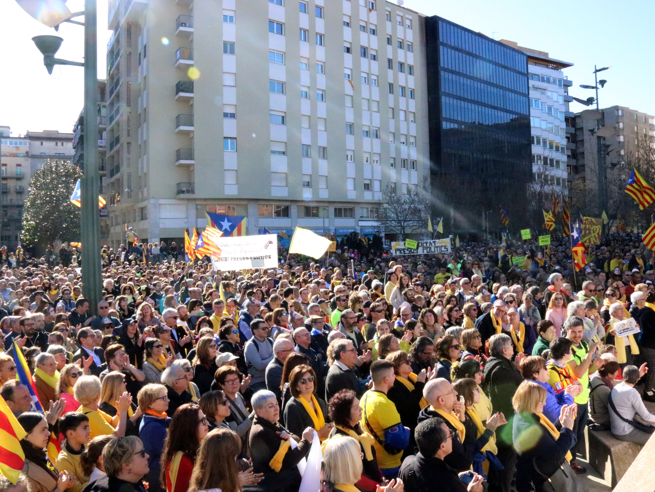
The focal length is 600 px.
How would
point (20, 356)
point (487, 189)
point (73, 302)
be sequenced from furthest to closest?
point (487, 189) → point (73, 302) → point (20, 356)

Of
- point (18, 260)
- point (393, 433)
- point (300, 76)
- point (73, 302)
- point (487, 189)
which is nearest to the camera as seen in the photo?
point (393, 433)

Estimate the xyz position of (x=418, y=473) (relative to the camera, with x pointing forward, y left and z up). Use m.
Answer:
(3.97, -0.61, -1.52)

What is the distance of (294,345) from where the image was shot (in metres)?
6.42

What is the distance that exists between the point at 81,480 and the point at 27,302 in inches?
310

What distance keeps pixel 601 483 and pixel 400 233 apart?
1657 inches

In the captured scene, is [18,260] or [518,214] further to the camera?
[518,214]

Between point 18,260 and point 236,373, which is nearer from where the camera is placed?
point 236,373

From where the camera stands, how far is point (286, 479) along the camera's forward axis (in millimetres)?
4233

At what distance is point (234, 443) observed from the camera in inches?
146

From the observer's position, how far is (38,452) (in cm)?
417

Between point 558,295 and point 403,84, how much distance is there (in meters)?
50.8

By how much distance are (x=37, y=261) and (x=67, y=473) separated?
2993 centimetres

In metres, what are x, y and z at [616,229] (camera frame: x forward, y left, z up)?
(45.51, -22.27, 1.30)

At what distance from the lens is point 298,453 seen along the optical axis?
4321 mm

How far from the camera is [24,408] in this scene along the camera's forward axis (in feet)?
15.8

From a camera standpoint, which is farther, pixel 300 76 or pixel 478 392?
pixel 300 76

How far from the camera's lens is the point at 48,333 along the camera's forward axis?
29.4 feet

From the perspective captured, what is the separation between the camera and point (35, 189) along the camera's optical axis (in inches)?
2163

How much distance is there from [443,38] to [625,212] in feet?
105

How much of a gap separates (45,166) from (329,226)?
28.1 metres

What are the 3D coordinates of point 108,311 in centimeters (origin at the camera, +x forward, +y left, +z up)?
(937, 342, -101)

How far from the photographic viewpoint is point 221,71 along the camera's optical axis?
1722 inches
